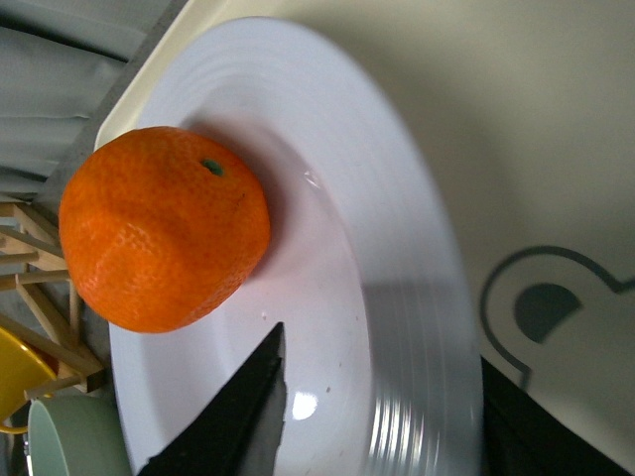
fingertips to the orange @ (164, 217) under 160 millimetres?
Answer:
yes
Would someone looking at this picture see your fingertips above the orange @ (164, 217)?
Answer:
no
